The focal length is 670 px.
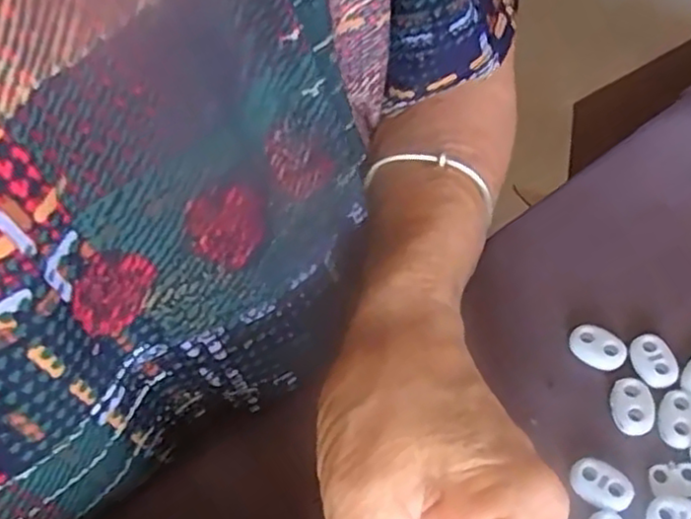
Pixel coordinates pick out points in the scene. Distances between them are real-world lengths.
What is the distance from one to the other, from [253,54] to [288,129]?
0.022m

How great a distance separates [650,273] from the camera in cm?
27.3

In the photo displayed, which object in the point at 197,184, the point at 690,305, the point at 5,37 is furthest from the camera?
the point at 690,305

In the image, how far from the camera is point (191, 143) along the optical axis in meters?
0.190

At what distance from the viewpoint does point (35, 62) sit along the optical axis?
15.9cm

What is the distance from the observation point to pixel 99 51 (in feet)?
0.552

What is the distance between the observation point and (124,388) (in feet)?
0.708

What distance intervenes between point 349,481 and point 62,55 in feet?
0.377

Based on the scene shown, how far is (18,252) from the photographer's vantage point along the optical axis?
16.8 cm

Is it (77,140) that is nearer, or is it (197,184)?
(77,140)

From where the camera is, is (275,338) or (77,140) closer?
(77,140)

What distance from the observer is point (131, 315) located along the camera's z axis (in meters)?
0.206

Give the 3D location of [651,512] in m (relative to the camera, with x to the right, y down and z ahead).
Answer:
(0.103, 0.085, 0.205)

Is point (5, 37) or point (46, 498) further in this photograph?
point (46, 498)

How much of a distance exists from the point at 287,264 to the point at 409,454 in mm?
80

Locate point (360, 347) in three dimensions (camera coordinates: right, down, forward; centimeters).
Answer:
(0.5, 2.6, 19.3)

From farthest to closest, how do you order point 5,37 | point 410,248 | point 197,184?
point 410,248 > point 197,184 > point 5,37

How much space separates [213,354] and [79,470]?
0.053m

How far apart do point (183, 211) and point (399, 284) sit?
0.065m

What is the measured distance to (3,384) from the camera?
0.181 metres

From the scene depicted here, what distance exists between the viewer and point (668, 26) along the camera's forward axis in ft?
5.125

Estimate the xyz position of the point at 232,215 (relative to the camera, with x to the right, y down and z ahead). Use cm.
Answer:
(-3.1, -1.1, 20.2)

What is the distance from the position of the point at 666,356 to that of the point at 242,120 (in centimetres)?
17.1
